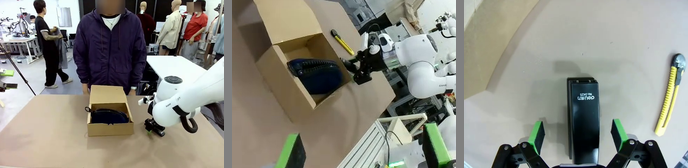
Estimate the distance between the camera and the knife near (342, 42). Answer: 37.2 in
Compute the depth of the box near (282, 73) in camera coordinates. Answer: 20.4 in
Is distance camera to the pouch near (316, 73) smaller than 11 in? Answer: No
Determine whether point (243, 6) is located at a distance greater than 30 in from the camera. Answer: No
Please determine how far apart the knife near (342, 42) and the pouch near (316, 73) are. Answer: 15.6 in
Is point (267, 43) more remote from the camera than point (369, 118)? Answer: No
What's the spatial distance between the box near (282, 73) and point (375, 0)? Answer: 160.1 in
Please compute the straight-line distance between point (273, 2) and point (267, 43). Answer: 4.8 in
